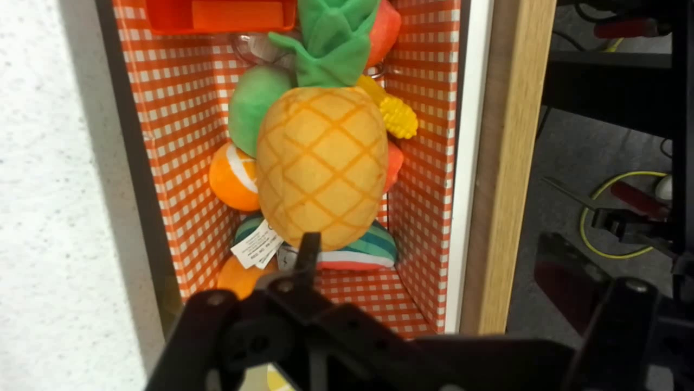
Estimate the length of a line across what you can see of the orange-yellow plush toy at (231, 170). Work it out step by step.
Actual span ~ 4.8 cm
Edge pixels: (229, 142), (235, 208)
Apparent span = sqrt((235 - 229)**2 + (208 - 142)**2) = 66 px
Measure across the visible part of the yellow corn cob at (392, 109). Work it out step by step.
Actual span ~ 4.8 cm
Edge pixels: (370, 77), (411, 136)
Apparent span = sqrt((411 - 370)**2 + (136 - 77)**2) = 72 px
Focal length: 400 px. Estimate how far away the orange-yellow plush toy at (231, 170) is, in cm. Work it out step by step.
Depth = focal length * actual span / apparent span = 400 * 4.8 / 66 = 29.1 cm
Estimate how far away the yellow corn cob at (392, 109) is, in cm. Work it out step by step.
Depth = focal length * actual span / apparent span = 400 * 4.8 / 72 = 26.7 cm
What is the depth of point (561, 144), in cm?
111.6
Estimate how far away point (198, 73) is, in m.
0.277
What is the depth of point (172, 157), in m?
0.244
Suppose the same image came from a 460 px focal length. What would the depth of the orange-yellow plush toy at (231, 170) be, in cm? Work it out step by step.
Depth = focal length * actual span / apparent span = 460 * 4.8 / 66 = 33.5 cm
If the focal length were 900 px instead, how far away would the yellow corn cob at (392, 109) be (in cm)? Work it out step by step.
Depth = focal length * actual span / apparent span = 900 * 4.8 / 72 = 60.0 cm
